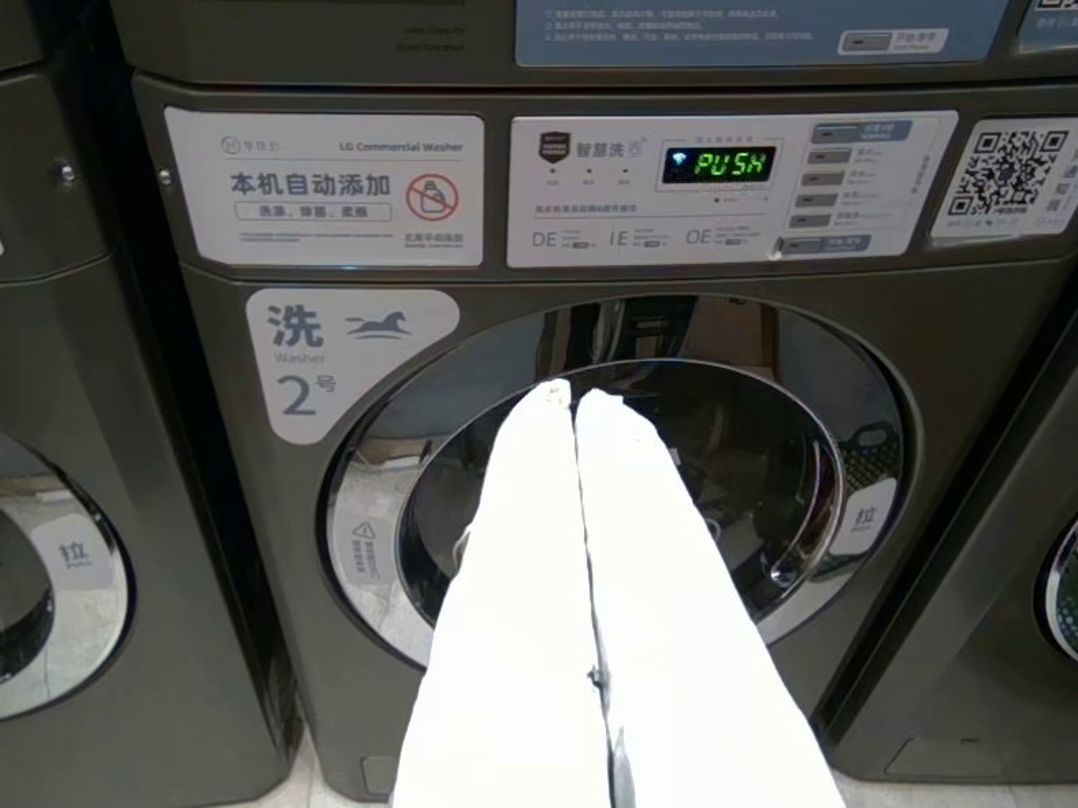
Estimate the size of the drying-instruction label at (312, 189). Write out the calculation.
Real size ≈ 18.8 cm
Endpoints: (182, 186), (482, 193)
Size in pixels = √((482 − 182)² + (193 − 186)²) = 300 px
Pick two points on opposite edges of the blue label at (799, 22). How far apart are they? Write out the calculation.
Real size ≈ 27.8 cm
Endpoints: (517, 22), (1000, 22)
Size in pixels = 1000 − 517 = 483 px
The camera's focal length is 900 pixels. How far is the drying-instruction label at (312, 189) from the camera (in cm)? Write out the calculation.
Depth = focal length × real size / size in pixels = 900 × 18.8 / 300 = 56.4 cm
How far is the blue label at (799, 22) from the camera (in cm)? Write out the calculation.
Depth = focal length × real size / size in pixels = 900 × 27.8 / 483 = 51.8 cm
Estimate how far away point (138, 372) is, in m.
0.701
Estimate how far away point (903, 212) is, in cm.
59.8
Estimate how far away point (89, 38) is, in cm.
55.1
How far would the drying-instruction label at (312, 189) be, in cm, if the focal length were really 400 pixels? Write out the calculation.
Depth = focal length × real size / size in pixels = 400 × 18.8 / 300 = 25.1 cm
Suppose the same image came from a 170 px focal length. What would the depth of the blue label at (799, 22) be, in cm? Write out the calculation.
Depth = focal length × real size / size in pixels = 170 × 27.8 / 483 = 9.8 cm
